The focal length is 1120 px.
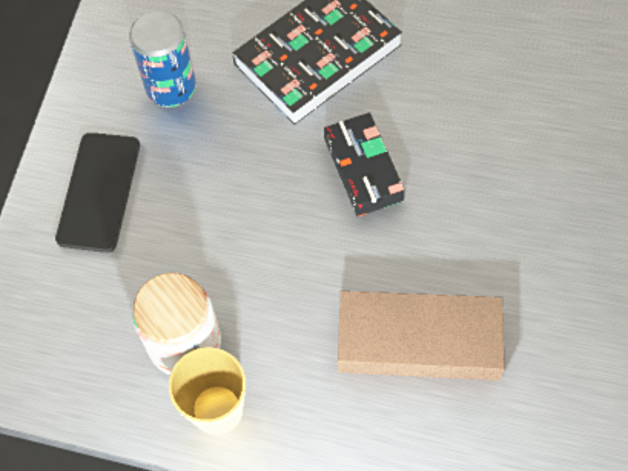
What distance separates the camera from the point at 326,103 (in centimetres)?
140.1

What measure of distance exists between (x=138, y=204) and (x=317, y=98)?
255 millimetres

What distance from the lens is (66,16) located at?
2.211 m

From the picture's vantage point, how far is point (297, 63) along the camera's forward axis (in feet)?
4.575

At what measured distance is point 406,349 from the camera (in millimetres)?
1222

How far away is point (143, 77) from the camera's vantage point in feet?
4.459

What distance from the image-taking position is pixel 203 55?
1.438 meters

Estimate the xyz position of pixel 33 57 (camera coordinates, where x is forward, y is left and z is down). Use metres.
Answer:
(2.172, 0.556, -0.354)

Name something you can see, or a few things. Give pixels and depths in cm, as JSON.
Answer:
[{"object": "phone", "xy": [97, 192], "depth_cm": 135.1}, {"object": "can", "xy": [163, 59], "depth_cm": 130.7}, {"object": "box", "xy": [364, 164], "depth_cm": 132.8}, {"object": "jar", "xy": [174, 319], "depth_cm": 116.4}]

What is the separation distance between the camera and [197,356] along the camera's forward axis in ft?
3.866

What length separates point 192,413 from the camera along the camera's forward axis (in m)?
1.225

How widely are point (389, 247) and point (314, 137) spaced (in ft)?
0.570

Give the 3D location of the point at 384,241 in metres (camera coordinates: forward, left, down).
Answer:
(1.320, -0.082, 0.007)
